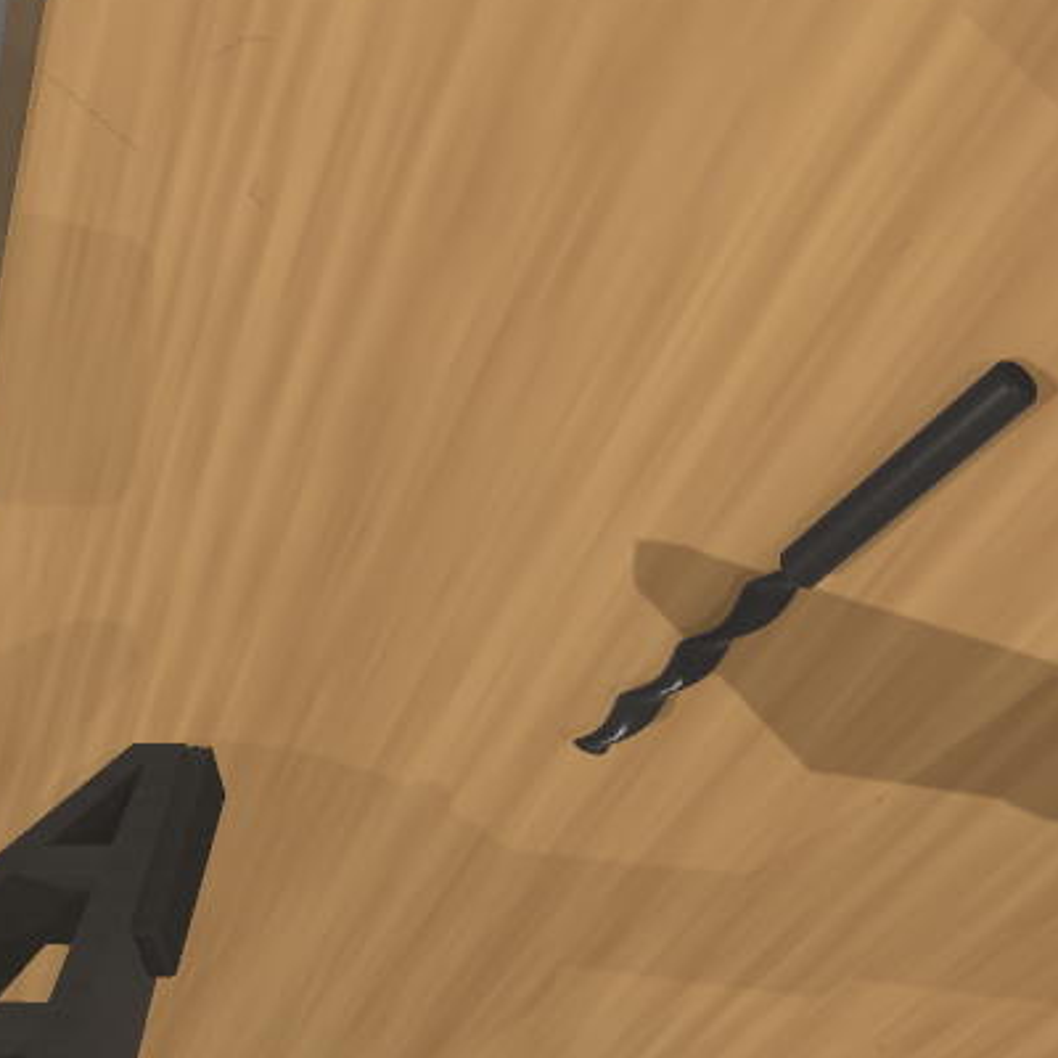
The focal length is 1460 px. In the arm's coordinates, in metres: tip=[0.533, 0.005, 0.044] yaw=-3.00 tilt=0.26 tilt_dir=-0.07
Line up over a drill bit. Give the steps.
Drill bit: at (831, 540)
Going straight down, the gripper lands at: (831, 544)
Gap right in the picture ≈ 0.000 m
Gap up in the picture ≈ 0.000 m
Picture right, in the arm's axes = (cos(yaw), sin(yaw)) = (cos(-3.00), sin(-3.00)) = (-0.990, -0.141)
Picture up, in the arm's axes = (-sin(yaw), cos(yaw)) = (0.141, -0.990)
Move = gap right * picture right + gap up * picture up = 0.000 * (-0.990, -0.141) + 0.000 * (0.141, -0.990) = (0.000, 0.000) m
New position = tip + move = (0.533, 0.005) + (0.000, 0.000) = (0.533, 0.005) m
Length of the move = sqrt(0.000^2 + 0.000^2) = 0.000 m
Lined up already (within 0.02 m)? 0.000 < 0.02, so yes
